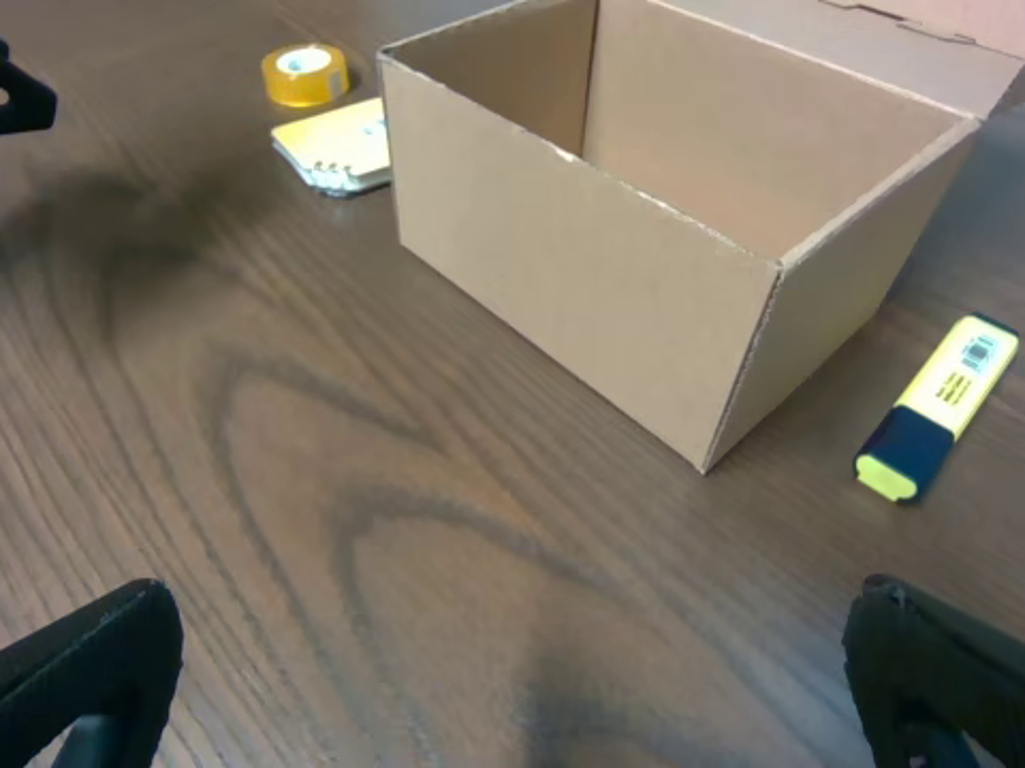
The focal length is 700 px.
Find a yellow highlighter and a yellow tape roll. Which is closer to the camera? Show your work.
Yellow highlighter: pixel (902, 457), depth ≈ 25.2 cm
Yellow tape roll: pixel (304, 67), depth ≈ 45.2 cm
Depths: 25.2 < 45.2
Answer: yellow highlighter
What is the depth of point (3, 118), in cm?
25.5
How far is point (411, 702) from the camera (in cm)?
20.9
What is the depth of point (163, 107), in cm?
45.4
